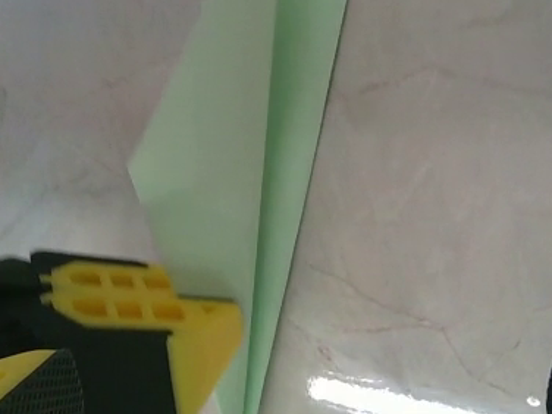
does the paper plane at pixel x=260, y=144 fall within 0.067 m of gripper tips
no

